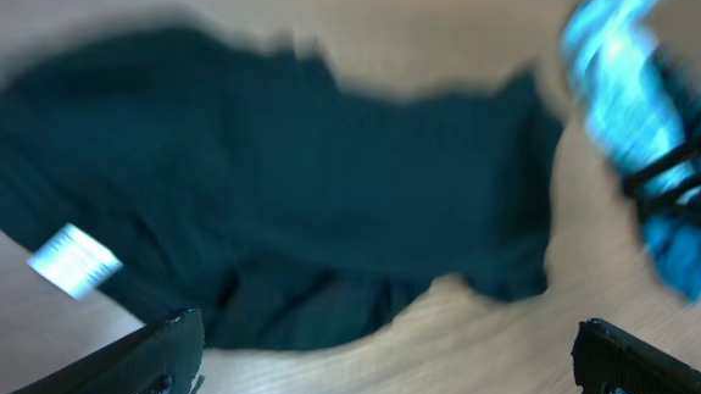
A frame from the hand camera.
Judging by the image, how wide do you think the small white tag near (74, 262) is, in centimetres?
Approximately 3.9 cm
